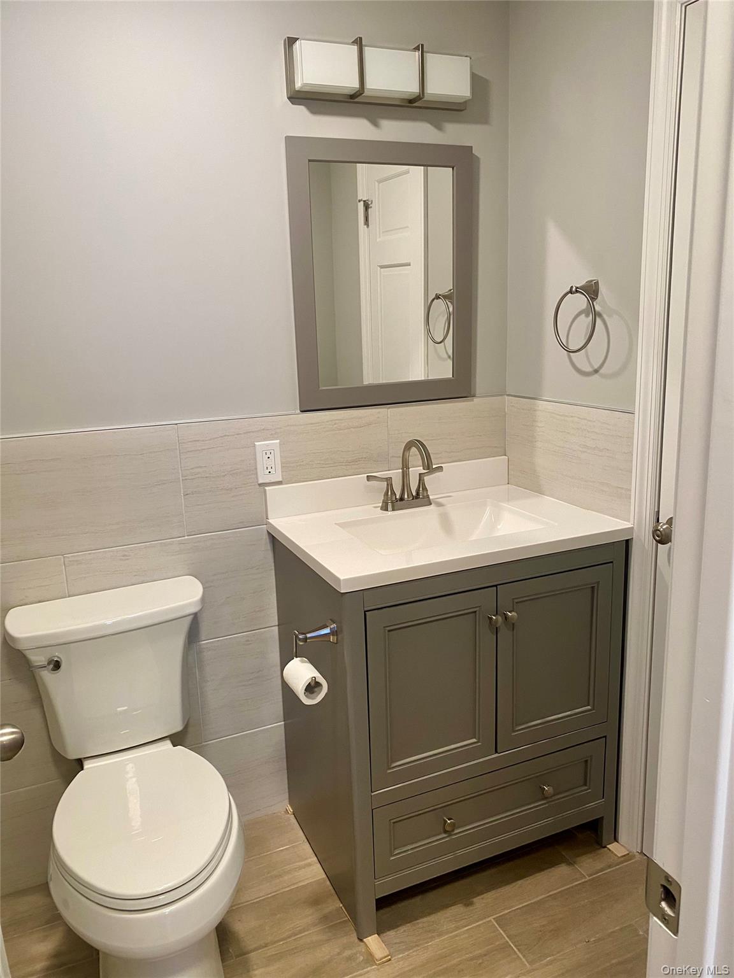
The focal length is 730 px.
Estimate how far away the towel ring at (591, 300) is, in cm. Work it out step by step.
Endpoints: (579, 284), (573, 354)
Physical size ~ 18.1 cm
Size in pixels = sqrt((579 - 573)**2 + (354 - 284)**2) = 70 px
Distance = focal length * physical size / size in pixels = 730 * 18.1 / 70 = 188.8 cm
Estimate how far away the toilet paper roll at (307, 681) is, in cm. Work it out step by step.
Endpoints: (288, 661), (321, 701)
Physical size ~ 11.4 cm
Size in pixels = sqrt((321 - 288)**2 + (701 - 661)**2) = 52 px
Distance = focal length * physical size / size in pixels = 730 * 11.4 / 52 = 160.0 cm
